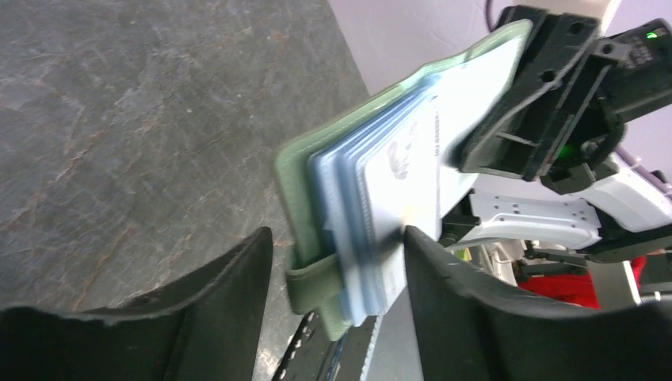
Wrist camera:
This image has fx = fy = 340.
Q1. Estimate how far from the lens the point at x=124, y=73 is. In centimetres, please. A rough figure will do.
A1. Around 25 cm.

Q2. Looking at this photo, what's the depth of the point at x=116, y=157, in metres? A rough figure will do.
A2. Around 0.23 m.

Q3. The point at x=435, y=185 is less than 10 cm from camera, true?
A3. No.

